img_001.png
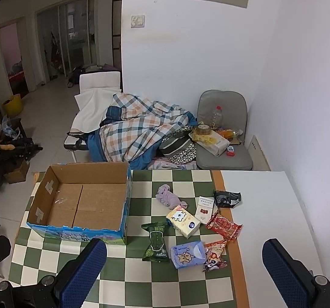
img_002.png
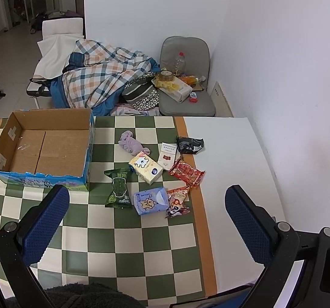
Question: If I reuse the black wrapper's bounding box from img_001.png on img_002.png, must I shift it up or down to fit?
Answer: Up

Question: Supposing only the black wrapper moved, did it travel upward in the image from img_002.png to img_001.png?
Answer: No

